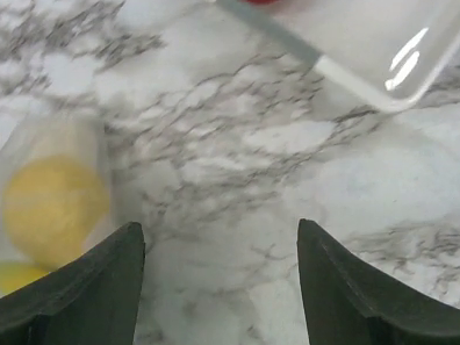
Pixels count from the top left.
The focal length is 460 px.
- Suppose you drive the end effector forward by 20 centimeters. Would you still come up short of the white basket located at (386,6)?
- yep
- Which side would I find the white basket located at (386,6) on relative to my fingers, left or right?
- right
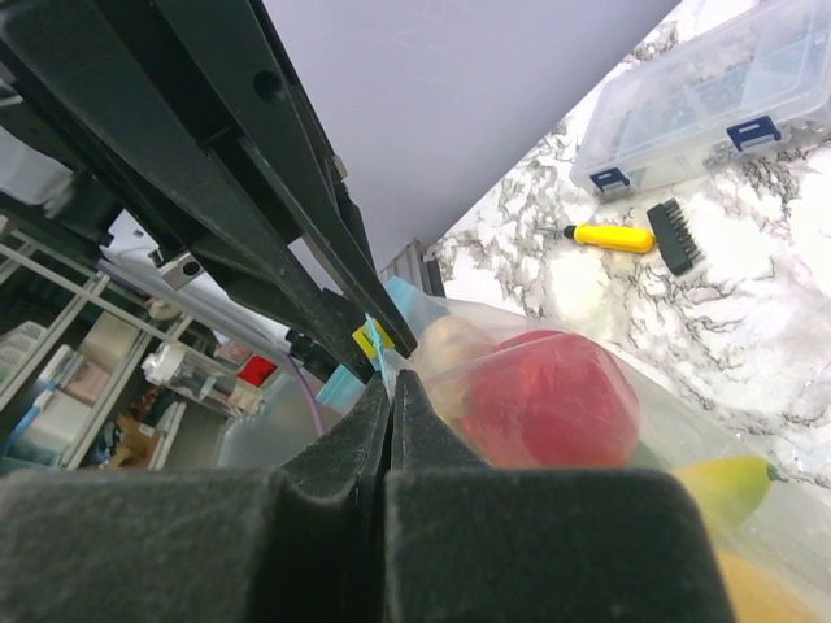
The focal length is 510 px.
- Suppose you drive the end effector forward by 2 centimeters. Would you still come up short of the red fruit?
- yep
- Which side would I find the red fruit on relative to my fingers, left or right?
- right
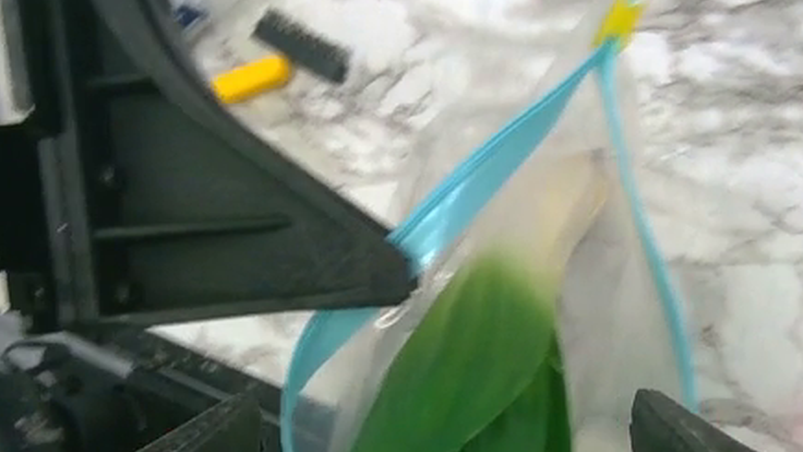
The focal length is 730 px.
- Suppose you drive the end effector forward by 70 centimeters. Would you still come up short of the yellow slider?
- nope
- Which side would I find the yellow slider on relative to my fingers, left or right?
- left
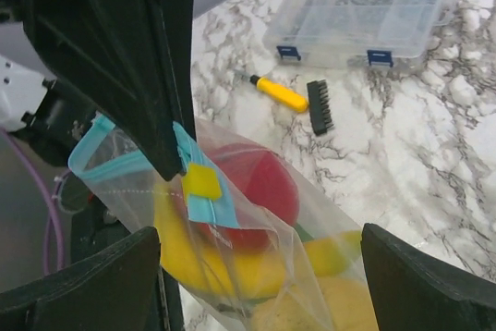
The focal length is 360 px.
- Suppose you drive the end effector forward by 5.6 centimeters. Would you still come up short of the banana?
- nope
- Which side would I find the banana on relative to my fingers, left or right?
- left
